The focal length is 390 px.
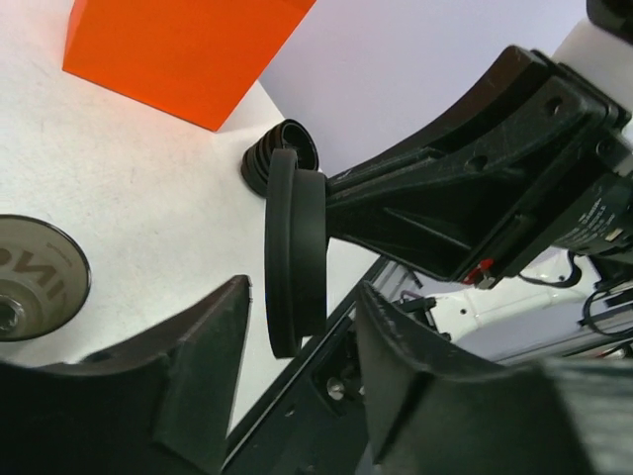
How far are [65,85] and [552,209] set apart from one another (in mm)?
516

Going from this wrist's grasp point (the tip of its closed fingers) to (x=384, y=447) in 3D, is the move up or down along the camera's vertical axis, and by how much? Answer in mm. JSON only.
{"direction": "down", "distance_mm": 28}

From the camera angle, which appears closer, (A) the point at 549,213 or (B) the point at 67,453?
(B) the point at 67,453

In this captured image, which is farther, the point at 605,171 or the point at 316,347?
the point at 316,347

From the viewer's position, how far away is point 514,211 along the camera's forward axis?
0.554ft

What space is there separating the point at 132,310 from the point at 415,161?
324mm

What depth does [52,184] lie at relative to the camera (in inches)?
15.27

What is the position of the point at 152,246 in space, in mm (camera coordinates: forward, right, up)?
(434, -181, -5)

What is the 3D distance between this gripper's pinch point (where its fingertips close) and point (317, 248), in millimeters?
19

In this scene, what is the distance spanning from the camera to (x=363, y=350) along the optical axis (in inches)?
4.76

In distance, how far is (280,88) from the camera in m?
0.821

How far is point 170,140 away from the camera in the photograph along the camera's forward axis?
52.9 centimetres

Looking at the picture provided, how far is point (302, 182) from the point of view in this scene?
0.150 meters

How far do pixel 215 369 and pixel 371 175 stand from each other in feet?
0.393

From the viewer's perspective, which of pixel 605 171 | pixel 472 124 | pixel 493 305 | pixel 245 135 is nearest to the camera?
pixel 605 171

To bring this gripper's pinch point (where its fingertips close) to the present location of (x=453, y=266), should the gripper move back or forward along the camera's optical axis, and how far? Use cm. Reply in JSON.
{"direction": "forward", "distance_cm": 4.5}

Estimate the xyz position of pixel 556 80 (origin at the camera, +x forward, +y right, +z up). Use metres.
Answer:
(0.147, 0.092, 0.061)

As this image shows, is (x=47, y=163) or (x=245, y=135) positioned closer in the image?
(x=47, y=163)

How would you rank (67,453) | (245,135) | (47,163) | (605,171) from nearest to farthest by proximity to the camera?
1. (67,453)
2. (605,171)
3. (47,163)
4. (245,135)

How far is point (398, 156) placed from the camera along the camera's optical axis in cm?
18.4

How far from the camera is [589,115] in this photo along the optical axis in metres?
0.139

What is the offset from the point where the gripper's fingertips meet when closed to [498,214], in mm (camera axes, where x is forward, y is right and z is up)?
(22, 87, 29)

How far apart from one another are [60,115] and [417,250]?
1.424ft

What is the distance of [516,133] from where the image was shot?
0.499 feet

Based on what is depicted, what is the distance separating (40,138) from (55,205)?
0.081 metres

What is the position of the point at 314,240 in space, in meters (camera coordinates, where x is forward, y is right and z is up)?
(0.140, 0.000, 0.000)

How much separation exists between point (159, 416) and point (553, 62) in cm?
19.0
